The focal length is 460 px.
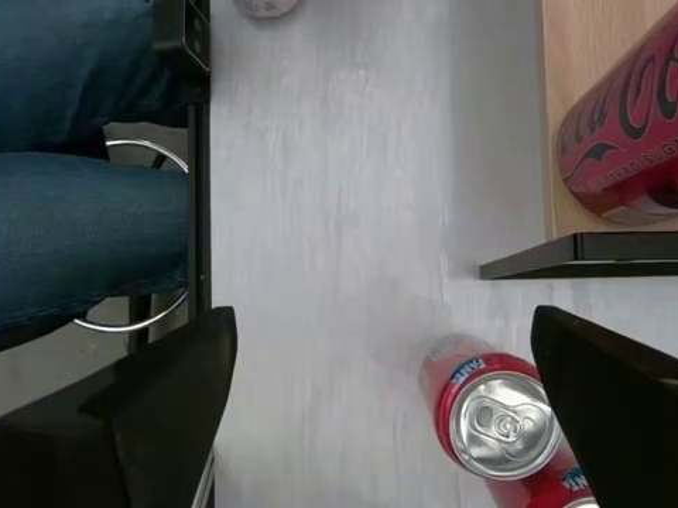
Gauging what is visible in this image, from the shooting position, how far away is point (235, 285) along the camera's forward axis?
36.5 centimetres

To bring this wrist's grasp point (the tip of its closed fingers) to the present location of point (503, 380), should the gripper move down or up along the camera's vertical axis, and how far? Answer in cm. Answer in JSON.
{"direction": "down", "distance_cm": 4.5}

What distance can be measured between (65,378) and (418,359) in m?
1.111

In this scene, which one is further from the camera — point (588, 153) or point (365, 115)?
point (365, 115)

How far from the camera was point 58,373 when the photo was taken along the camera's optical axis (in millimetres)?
1143

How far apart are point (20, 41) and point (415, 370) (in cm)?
52.2

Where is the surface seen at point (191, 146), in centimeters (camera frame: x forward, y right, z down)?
(38.2, -12.3, -9.0)

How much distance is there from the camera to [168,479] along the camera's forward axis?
0.074m

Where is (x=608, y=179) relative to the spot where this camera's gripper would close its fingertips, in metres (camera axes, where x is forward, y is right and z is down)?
(0.062, 0.090, -0.047)

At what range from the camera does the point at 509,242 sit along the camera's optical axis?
347mm

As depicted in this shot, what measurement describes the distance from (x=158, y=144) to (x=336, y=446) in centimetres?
95.4

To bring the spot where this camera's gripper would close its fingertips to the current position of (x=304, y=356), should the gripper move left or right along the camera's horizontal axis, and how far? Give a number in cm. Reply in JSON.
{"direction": "left", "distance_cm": 3.9}

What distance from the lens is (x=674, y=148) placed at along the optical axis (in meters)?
0.133

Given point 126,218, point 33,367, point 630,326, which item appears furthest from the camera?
point 33,367

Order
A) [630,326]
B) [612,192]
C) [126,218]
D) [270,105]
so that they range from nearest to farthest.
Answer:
[612,192] < [630,326] < [270,105] < [126,218]

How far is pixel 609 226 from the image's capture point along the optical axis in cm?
19.7

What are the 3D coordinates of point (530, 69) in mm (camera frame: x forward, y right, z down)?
(358, 152, -146)

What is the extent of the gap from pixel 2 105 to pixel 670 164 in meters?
0.601

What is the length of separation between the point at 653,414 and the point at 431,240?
287mm

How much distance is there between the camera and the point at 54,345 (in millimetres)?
1155

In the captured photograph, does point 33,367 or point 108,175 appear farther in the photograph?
point 33,367

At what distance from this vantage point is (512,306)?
342mm

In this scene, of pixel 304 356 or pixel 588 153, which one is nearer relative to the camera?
pixel 588 153

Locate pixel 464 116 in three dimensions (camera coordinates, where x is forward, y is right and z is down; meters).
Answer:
(0.360, 0.099, -0.109)

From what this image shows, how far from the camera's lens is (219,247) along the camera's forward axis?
0.370 m

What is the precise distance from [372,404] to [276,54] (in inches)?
11.55

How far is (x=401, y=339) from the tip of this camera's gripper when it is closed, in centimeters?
24.6
